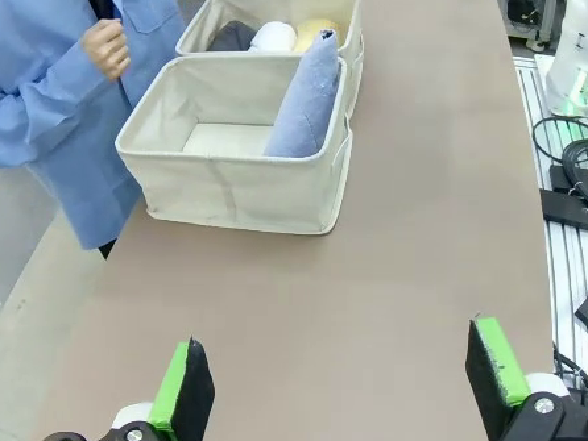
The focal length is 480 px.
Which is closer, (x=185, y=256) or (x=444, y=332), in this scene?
(x=444, y=332)

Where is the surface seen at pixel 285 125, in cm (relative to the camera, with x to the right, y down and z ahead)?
(-1.1, -12.3, 61.0)

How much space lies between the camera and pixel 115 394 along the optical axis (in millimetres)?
518

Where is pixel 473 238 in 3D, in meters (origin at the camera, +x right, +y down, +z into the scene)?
(0.239, 0.025, 0.603)

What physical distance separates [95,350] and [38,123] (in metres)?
0.317

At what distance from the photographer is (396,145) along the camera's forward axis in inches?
28.38

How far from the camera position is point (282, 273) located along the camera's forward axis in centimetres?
60.3

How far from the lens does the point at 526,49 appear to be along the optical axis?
7.985 ft

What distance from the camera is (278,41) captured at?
805 millimetres

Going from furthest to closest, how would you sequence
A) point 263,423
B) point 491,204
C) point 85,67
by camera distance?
point 491,204, point 85,67, point 263,423

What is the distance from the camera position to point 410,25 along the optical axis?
3.078 ft

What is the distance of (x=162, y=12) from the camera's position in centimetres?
71.8

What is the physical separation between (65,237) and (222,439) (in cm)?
165.3

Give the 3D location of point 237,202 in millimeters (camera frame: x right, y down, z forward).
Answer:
(-72, -24, 613)

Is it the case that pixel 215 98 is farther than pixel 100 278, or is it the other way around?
pixel 215 98

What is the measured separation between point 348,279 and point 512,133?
1.249 ft

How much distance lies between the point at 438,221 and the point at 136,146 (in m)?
0.429

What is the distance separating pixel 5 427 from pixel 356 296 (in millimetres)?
1459

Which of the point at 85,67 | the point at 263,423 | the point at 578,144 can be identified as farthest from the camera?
the point at 578,144

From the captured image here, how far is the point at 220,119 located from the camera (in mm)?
787

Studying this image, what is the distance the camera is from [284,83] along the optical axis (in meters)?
0.705

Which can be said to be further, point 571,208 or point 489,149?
point 571,208

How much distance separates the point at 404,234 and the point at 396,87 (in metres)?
0.320
